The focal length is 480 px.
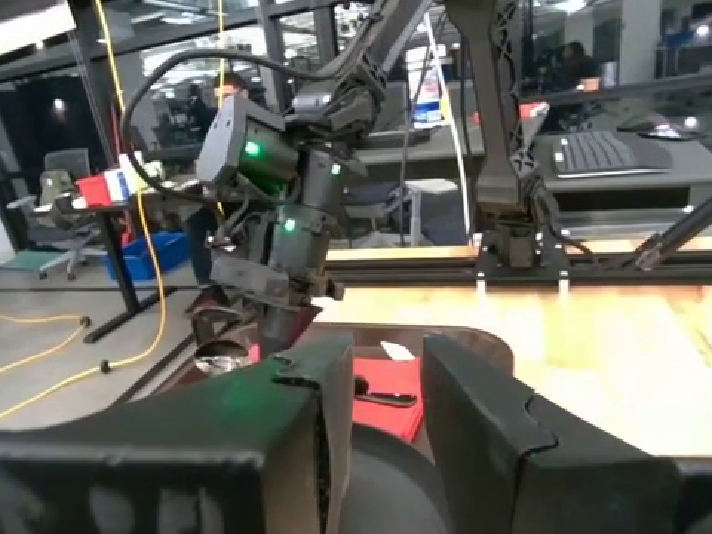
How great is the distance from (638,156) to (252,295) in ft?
2.98

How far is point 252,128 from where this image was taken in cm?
38.6

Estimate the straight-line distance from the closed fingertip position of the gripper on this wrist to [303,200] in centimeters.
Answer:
31.4

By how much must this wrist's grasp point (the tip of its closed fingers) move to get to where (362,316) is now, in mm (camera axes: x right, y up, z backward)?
(3, -49, -562)

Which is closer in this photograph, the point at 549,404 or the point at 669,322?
the point at 549,404

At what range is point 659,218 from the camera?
895 mm

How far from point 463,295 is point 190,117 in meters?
3.57

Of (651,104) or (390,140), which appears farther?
(651,104)

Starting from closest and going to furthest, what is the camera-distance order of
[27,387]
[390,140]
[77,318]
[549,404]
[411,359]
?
[549,404] → [411,359] → [390,140] → [27,387] → [77,318]

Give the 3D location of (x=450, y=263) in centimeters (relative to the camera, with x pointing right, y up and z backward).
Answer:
(14.8, 0.6, -77.2)

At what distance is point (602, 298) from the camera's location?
627 millimetres

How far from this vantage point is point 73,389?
235.1 centimetres

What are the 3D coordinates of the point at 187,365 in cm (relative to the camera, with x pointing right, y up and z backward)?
(-19.8, -11.6, -55.2)

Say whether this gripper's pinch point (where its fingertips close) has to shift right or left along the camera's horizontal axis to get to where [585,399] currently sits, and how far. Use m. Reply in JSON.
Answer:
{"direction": "right", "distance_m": 0.206}

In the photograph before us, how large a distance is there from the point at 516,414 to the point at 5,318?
433.4 cm

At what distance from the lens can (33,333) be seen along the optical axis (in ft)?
10.20

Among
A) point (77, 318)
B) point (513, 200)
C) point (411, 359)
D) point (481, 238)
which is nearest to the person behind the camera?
point (411, 359)

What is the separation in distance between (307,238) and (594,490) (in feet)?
1.21

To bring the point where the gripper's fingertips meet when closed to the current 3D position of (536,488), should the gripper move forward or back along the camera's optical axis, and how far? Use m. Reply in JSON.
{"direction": "back", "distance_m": 0.050}

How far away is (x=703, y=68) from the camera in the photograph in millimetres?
3334

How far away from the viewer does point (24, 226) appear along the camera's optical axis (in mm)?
4804

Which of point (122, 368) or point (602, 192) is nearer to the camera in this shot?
point (602, 192)

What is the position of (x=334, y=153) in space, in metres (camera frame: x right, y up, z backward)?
(-0.019, 0.098, -0.415)

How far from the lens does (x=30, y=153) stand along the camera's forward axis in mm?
4526

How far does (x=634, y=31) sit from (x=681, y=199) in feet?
10.39

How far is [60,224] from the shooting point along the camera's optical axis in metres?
2.68

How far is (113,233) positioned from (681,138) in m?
2.93
